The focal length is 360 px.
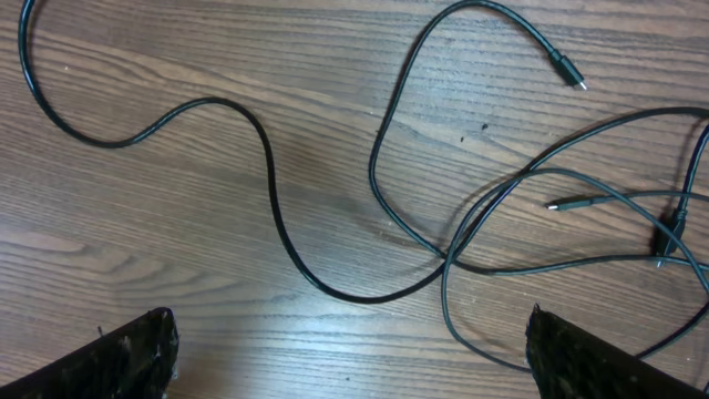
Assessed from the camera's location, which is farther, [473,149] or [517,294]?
[517,294]

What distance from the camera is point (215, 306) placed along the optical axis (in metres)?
0.311

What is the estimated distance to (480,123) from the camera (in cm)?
27.1

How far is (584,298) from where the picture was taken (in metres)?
0.301

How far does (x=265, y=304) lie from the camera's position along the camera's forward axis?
12.18 inches

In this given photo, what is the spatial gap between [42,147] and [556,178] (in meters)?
0.407

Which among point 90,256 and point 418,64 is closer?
point 418,64

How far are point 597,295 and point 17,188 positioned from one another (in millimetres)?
489

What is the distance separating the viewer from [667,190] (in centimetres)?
27.8

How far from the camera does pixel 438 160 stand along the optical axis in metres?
0.278

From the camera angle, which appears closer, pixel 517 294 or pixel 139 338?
pixel 139 338

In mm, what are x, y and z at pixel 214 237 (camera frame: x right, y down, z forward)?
(-117, 31, 297)

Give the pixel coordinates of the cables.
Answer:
[448, 254]

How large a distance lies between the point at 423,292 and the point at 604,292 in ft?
0.496

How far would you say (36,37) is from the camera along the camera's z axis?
0.266m

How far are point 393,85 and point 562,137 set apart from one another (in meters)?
0.134

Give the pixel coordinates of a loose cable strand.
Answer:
(149, 131)

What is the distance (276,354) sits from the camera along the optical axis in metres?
0.320

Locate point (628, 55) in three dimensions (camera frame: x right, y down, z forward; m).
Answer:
(0.197, -0.104, 0.257)
